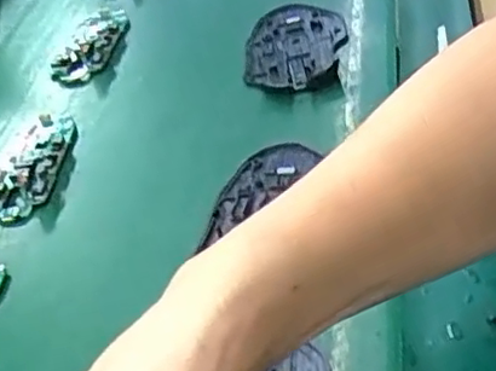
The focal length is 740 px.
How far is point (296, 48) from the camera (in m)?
0.53
